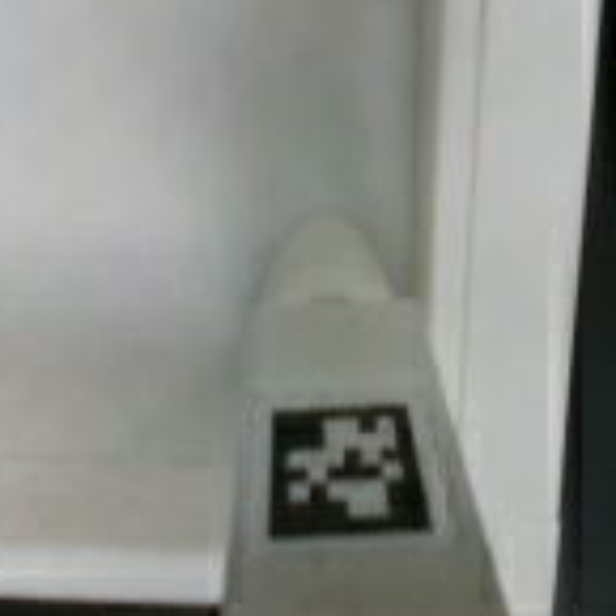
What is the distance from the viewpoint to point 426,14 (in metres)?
0.132

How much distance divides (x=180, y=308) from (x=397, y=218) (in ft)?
0.163

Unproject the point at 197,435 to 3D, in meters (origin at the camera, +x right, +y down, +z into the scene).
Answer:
(-0.026, 0.017, 0.155)

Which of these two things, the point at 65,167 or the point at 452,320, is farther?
the point at 65,167

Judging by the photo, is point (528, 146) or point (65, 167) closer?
point (528, 146)

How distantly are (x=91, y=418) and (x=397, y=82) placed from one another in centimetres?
8.1

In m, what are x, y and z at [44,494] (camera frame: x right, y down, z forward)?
(-0.057, 0.023, 0.145)

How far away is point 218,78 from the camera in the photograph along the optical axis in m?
0.143

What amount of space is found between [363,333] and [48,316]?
0.086 metres

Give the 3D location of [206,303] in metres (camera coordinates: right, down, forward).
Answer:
(-0.023, -0.001, 0.151)

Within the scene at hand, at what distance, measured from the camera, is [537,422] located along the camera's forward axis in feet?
0.418

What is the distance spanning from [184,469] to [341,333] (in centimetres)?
7.1

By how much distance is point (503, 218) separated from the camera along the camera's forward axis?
0.121 meters

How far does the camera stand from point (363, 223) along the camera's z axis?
147mm

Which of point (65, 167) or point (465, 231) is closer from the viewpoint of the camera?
point (465, 231)

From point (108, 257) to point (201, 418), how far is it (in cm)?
2.9

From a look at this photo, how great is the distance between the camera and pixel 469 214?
4.78 inches

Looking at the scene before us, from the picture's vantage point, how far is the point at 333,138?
14.5 centimetres

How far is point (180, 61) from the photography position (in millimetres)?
143

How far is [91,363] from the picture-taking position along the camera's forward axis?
0.502 feet
